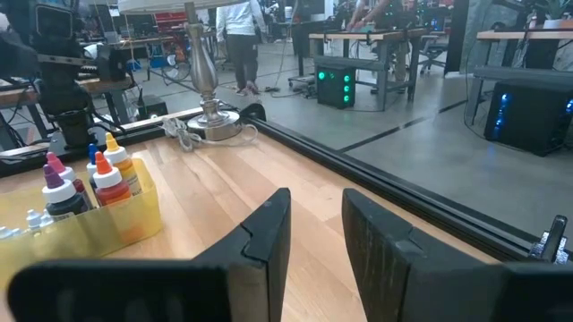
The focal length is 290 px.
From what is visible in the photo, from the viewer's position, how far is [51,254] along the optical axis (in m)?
0.311

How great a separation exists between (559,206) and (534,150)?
0.979 metres

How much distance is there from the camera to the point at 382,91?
373.2cm

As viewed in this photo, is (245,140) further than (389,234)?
Yes

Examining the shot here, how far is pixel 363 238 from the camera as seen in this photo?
8.2 centimetres

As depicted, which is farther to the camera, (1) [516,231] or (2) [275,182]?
(1) [516,231]

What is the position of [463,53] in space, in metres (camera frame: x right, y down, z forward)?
(2.734, -1.648, 4.377)

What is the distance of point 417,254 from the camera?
6.3 centimetres

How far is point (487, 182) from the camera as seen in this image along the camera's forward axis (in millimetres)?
2209

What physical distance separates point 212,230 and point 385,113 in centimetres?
377.0

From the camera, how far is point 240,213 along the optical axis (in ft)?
1.352

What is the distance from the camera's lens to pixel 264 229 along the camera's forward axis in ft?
0.249

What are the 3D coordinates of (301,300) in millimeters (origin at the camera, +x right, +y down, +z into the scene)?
(16, 136, 279)

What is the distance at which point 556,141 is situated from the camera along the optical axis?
2.619m

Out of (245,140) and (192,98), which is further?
(192,98)

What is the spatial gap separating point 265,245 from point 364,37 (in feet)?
12.445

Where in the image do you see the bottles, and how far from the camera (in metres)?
(111,182), 0.335 metres

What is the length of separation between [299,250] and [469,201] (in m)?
2.108
